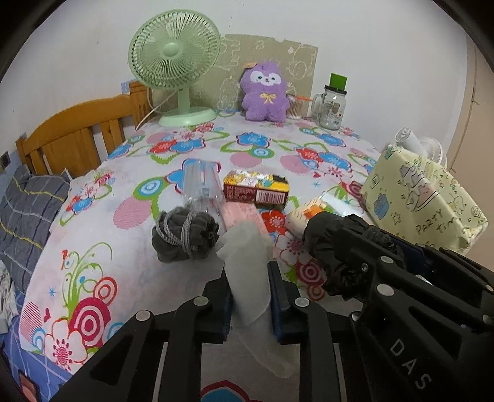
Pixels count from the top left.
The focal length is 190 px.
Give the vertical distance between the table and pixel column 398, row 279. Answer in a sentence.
Relative to the table, the height of pixel column 398, row 279 is 9.9 cm.

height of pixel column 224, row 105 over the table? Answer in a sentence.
Measured up from the table, pixel column 224, row 105 is at 1.5 cm.

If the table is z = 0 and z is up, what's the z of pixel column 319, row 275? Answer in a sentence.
Pixel column 319, row 275 is 0.0 cm above the table.

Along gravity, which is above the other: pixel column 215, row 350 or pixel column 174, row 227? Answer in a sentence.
The one that's higher is pixel column 174, row 227.

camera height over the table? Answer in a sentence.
The camera is 15.2 cm above the table.

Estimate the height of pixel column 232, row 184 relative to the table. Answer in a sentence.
Measured up from the table, pixel column 232, row 184 is at 3.1 cm.

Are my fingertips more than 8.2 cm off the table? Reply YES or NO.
NO

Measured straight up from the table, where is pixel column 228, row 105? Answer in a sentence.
Relative to the table, the height of pixel column 228, row 105 is 1.5 cm.

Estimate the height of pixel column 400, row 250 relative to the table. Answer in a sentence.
Relative to the table, the height of pixel column 400, row 250 is 8.0 cm.

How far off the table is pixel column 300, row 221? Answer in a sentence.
Relative to the table, the height of pixel column 300, row 221 is 2.2 cm.

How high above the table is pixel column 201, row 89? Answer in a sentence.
Pixel column 201, row 89 is 7.6 cm above the table.

